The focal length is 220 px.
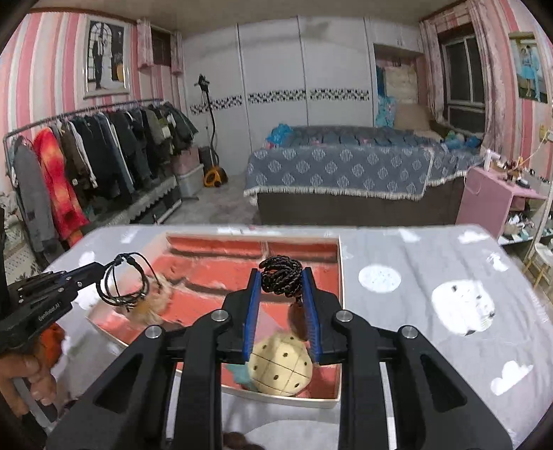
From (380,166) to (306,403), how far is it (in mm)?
1405

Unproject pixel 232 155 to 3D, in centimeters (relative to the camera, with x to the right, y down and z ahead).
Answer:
(-72.0, -111.8, 337.1)

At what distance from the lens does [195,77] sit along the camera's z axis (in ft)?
9.058

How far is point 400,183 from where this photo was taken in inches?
50.65

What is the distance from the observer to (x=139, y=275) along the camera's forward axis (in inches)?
12.67

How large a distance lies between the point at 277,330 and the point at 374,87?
3.521 metres

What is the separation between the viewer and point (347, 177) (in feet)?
4.355

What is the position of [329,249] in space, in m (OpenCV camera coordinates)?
(0.083, 0.039, 0.331)

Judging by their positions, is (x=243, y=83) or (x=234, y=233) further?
(x=243, y=83)

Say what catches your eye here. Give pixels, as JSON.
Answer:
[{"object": "black cord bracelet", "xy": [125, 280]}, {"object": "dark braided bracelet", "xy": [281, 273]}, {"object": "brown pendant", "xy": [299, 319]}]

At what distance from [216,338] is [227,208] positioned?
2.383 meters

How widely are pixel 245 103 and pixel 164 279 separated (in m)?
3.312

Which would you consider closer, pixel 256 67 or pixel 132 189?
pixel 132 189

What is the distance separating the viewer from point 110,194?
1.384 m

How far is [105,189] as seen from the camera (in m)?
1.348

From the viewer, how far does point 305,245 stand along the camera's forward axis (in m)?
0.341

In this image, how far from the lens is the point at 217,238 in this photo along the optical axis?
374mm
